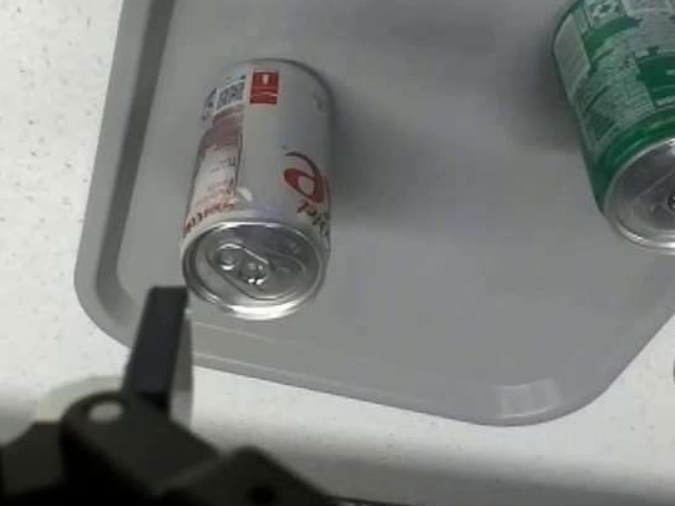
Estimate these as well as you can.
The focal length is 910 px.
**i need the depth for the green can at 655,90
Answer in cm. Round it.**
~30 cm

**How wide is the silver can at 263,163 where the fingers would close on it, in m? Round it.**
~0.05 m

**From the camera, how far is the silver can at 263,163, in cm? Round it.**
~34 cm

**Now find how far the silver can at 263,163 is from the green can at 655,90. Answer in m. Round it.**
~0.14 m

